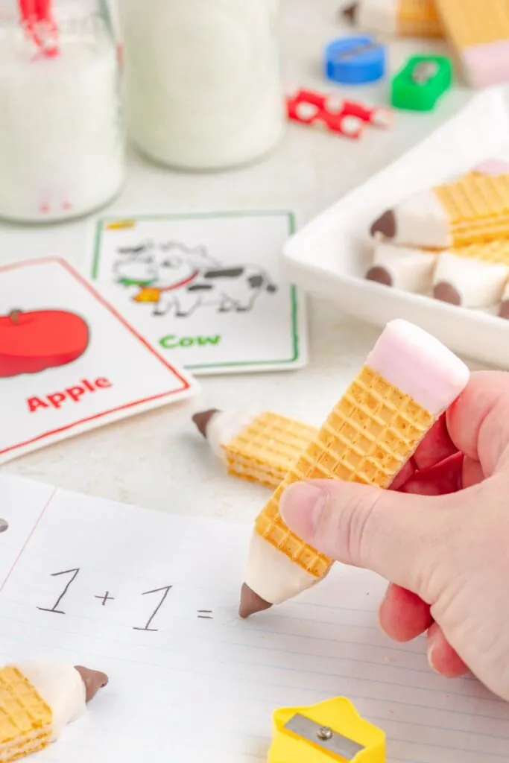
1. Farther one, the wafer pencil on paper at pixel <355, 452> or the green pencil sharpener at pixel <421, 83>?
The green pencil sharpener
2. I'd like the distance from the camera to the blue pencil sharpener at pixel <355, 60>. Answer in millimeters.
681 millimeters
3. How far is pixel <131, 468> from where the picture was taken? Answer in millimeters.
489 millimeters
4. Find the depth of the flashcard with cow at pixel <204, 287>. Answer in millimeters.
563 millimeters
